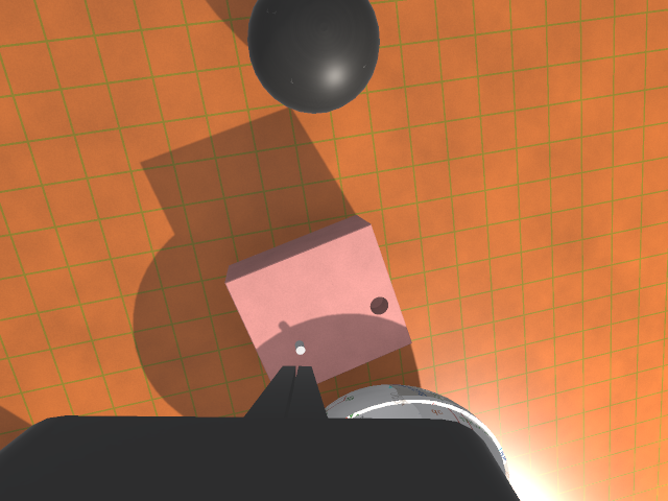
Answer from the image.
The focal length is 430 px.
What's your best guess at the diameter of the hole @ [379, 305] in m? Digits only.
0.011

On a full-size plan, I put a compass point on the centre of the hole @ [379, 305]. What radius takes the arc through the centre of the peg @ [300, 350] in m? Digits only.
0.052

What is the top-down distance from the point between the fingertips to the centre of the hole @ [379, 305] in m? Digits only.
0.062

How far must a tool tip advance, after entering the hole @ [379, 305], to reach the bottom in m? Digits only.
0.012

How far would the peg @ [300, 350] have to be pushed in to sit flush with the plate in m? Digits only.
0.008

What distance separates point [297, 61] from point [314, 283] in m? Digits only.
0.116

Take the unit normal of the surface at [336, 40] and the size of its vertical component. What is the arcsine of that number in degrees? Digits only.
79

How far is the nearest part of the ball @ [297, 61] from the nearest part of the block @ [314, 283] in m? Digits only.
0.065

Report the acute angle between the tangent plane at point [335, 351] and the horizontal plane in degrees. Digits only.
0

